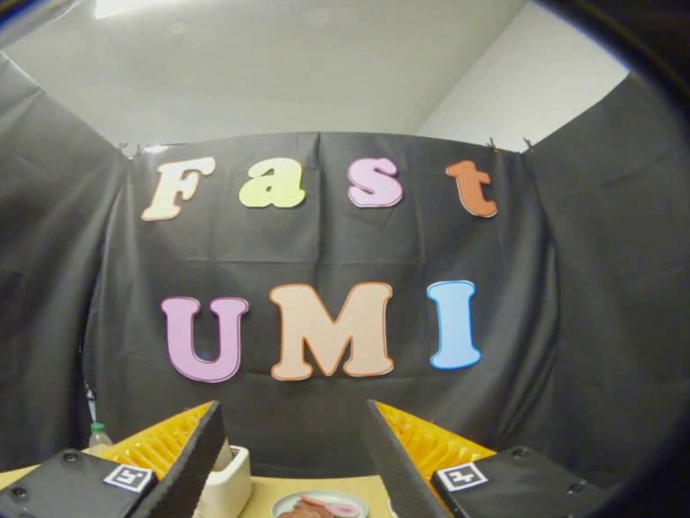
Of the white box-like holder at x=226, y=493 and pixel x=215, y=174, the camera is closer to the white box-like holder at x=226, y=493.
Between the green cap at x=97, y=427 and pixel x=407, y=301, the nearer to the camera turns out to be the green cap at x=97, y=427.
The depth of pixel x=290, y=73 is 65.2 inches.
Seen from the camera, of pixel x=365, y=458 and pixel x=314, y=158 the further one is pixel x=314, y=158.
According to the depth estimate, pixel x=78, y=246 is 30.7 inches from the camera.
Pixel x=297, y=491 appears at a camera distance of 19.0 inches.
